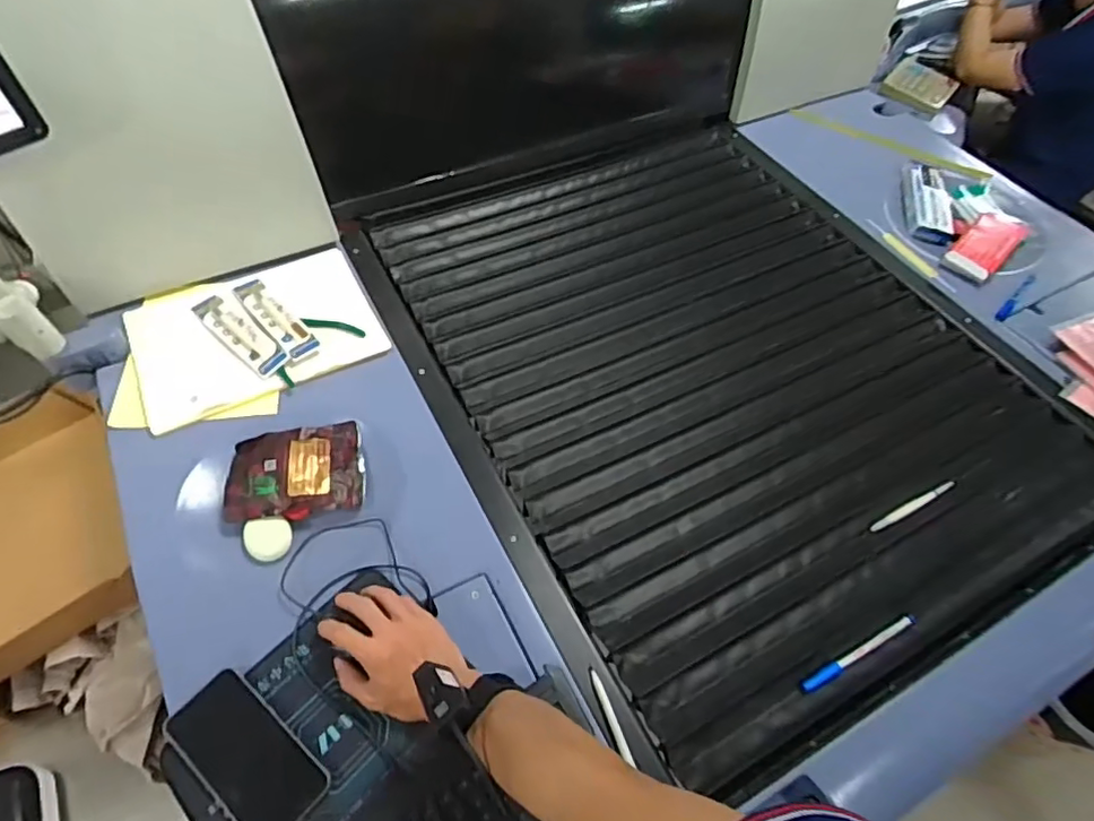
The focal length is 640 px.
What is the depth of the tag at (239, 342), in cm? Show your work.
Opposite edges: (202, 300), (282, 371)
Actual span across the view ≈ 14.7 cm
Span in pixels = √((282 - 202)² + (371 - 300)²) = 107 px
Distance = focal length · actual span / span in pixels = 640 · 14.7 / 107 = 87.9 cm
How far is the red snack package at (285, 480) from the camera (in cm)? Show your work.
Opposite edges: (224, 485), (364, 465)
Actual span across the view ≈ 17.3 cm
Span in pixels = √((364 - 224)² + (485 - 465)²) = 141 px
Distance = focal length · actual span / span in pixels = 640 · 17.3 / 141 = 78.5 cm
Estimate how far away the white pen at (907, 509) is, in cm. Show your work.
Opposite edges: (868, 530), (956, 482)
Actual span across the view ≈ 12.2 cm
Span in pixels = √((956 - 868)² + (530 - 482)²) = 100 px
Distance = focal length · actual span / span in pixels = 640 · 12.2 / 100 = 78.1 cm
